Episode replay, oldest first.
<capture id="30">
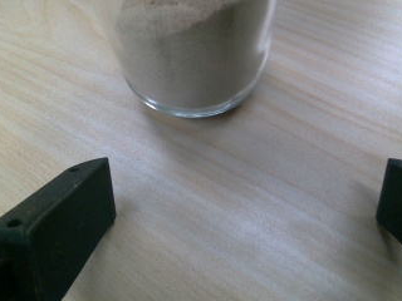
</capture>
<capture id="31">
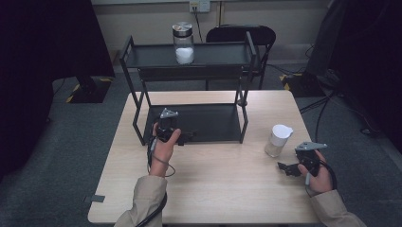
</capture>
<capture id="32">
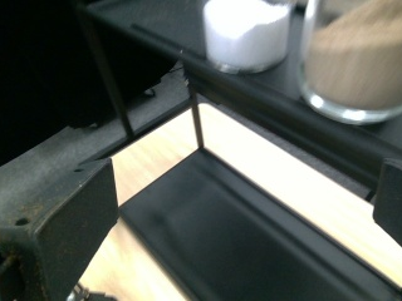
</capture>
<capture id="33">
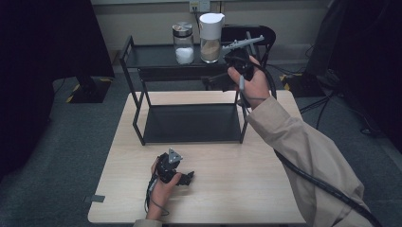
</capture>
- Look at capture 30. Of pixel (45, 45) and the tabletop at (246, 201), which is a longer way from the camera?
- pixel (45, 45)
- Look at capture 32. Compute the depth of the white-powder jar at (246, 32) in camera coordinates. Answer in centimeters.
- 23 cm
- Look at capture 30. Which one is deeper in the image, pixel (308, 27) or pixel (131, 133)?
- pixel (308, 27)
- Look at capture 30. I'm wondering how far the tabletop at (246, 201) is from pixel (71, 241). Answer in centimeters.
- 7 cm
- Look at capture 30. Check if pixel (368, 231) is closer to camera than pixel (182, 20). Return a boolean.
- false
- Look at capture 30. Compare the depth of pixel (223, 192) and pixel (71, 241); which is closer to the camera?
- pixel (71, 241)
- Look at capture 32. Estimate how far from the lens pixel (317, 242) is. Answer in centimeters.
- 39 cm
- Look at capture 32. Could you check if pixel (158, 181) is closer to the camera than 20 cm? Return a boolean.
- false
